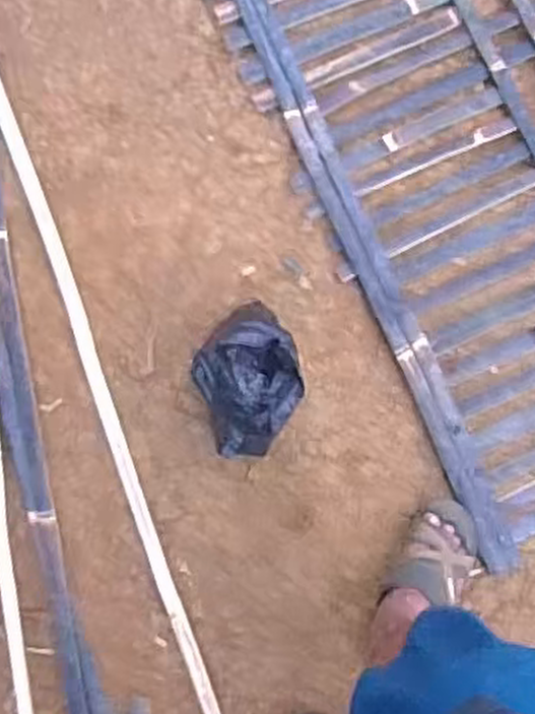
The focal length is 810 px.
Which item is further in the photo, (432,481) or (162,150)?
(162,150)

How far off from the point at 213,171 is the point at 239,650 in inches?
29.39

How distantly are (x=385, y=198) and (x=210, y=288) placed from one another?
1.035 feet

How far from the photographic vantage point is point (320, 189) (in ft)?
4.248

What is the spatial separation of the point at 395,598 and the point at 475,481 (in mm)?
210

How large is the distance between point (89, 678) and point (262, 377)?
20.28 inches

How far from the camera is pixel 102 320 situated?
130.1cm

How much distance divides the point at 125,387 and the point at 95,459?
0.117 metres

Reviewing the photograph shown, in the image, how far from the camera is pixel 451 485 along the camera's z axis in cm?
120.1

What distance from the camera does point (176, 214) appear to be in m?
1.323

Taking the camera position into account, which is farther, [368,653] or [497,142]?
[497,142]

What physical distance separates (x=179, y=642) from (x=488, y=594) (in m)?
0.466

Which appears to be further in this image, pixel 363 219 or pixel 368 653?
pixel 363 219

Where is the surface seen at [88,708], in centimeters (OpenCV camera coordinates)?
(-25.8, 52.1, 125.5)

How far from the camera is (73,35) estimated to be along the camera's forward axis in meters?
1.372

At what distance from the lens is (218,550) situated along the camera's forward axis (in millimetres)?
1253

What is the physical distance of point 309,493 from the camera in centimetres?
125.4

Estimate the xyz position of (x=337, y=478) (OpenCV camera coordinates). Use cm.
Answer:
(11.2, 18.9, 125.3)

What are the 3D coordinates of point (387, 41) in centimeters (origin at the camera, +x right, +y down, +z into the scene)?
(20.1, -52.3, 131.7)

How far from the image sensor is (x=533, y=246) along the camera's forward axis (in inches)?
49.04

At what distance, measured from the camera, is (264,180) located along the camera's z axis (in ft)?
4.326
